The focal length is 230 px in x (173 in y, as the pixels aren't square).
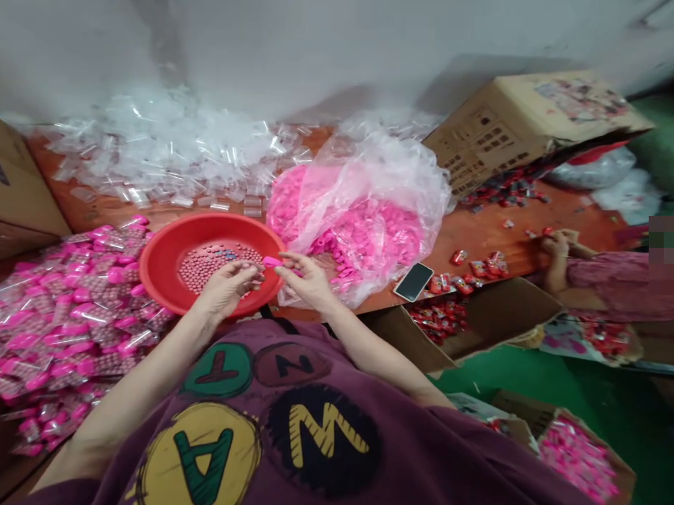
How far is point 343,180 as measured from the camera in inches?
24.03

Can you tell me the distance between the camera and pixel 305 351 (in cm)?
31.2

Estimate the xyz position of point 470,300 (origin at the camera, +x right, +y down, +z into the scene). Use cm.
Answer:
(59.4, 29.2, 121.1)

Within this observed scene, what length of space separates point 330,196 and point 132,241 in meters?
0.53

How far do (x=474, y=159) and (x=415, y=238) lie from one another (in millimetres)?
387

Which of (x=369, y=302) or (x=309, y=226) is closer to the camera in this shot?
(x=309, y=226)

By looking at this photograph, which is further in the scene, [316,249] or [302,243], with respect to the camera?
[316,249]

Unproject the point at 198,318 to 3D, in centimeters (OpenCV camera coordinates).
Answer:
(-20.5, 13.1, 30.8)

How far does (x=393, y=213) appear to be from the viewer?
2.501 ft

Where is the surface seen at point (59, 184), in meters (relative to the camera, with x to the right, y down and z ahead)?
(-0.727, -0.240, 0.461)

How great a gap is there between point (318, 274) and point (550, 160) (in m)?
1.21

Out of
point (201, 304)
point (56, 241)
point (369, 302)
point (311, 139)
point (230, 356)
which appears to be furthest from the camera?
point (311, 139)

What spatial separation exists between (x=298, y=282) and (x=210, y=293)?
140 millimetres

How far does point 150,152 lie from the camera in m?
0.52

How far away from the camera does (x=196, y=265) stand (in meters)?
0.56

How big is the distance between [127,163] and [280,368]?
2.408 feet

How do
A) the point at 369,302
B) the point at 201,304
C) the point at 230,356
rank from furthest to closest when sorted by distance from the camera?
the point at 369,302 → the point at 201,304 → the point at 230,356

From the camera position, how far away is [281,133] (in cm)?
75.1

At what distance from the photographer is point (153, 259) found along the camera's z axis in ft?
1.44

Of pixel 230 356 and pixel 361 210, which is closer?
pixel 230 356

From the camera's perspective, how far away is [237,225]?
589 mm

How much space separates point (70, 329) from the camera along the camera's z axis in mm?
350

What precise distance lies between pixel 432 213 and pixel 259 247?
496 millimetres
